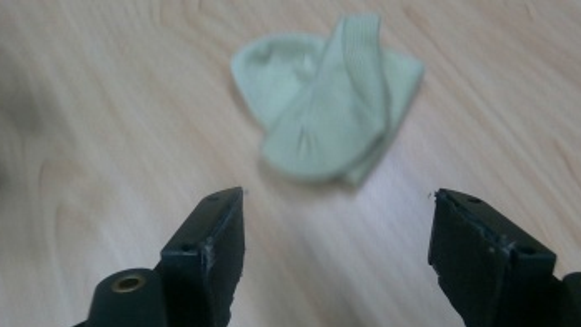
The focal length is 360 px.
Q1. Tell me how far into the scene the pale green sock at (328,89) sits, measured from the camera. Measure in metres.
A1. From where the picture was taken, the pale green sock at (328,89) is about 0.181 m away.

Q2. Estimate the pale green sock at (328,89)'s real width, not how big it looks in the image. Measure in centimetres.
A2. The real width of the pale green sock at (328,89) is roughly 8.8 cm.

